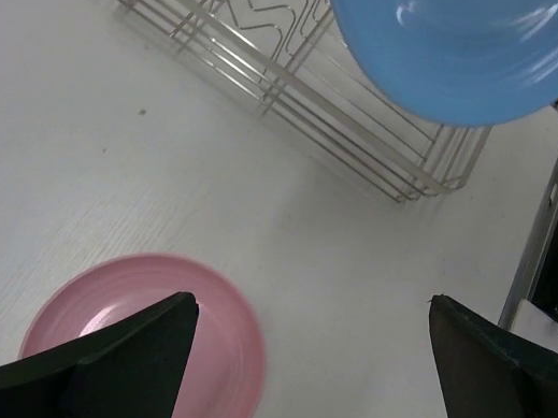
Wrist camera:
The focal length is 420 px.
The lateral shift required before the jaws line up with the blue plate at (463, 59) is 8.0 centimetres to the right.
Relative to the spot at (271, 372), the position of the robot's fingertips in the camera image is higher.
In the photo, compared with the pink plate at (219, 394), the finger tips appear higher.
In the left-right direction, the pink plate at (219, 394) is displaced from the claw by 9.5 centimetres to the left.
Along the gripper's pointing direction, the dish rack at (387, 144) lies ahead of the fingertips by 35.6 centimetres.
